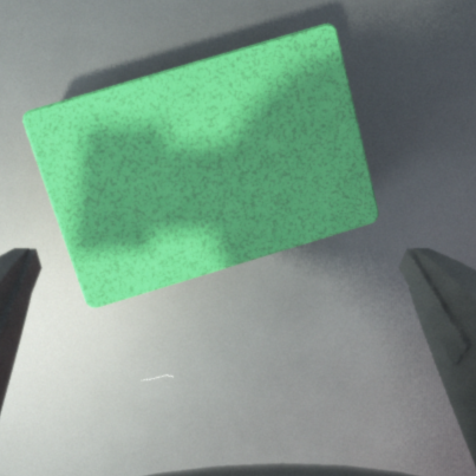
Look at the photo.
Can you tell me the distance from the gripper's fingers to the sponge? 1.9 in
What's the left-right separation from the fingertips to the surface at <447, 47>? Right by 4.0 in
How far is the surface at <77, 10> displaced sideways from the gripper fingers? Left by 2.1 in
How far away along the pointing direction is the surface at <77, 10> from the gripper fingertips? 4.1 in
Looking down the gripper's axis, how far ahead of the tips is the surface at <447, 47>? 4.2 in
